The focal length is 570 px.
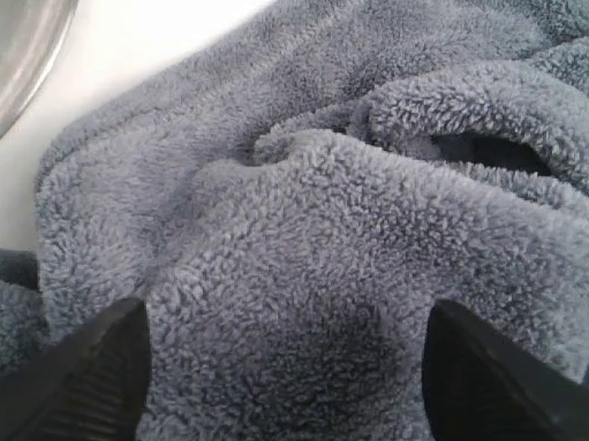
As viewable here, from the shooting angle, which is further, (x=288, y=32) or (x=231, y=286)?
(x=288, y=32)

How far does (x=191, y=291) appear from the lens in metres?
0.14

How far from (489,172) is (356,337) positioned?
88 mm

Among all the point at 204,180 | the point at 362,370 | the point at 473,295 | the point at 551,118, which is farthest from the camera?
the point at 204,180

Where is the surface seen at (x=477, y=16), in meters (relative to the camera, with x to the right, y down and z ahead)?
(0.074, -0.083, 0.232)

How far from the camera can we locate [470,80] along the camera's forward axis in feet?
0.58

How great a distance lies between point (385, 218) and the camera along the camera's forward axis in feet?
0.46

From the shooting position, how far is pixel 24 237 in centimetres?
22.0

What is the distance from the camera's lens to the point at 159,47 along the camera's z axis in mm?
231

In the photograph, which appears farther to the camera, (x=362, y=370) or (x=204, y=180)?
(x=204, y=180)

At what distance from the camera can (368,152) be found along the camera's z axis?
0.15 m

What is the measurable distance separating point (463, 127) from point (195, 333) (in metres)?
0.10

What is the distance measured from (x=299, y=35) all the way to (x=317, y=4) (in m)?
0.02

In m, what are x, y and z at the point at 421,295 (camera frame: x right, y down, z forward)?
(0.030, 0.018, 0.138)

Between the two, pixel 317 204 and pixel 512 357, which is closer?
pixel 512 357

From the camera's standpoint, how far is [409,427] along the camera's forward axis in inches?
2.75

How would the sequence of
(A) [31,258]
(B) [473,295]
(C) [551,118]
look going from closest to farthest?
(B) [473,295], (C) [551,118], (A) [31,258]

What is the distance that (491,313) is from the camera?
0.446ft

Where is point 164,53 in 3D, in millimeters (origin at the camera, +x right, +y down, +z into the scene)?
(-53, -68, 230)

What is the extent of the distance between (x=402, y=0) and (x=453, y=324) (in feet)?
0.55

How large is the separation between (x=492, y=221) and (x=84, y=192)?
4.65 inches

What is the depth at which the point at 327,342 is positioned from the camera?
9.7 cm

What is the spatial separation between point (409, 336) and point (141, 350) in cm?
6.3
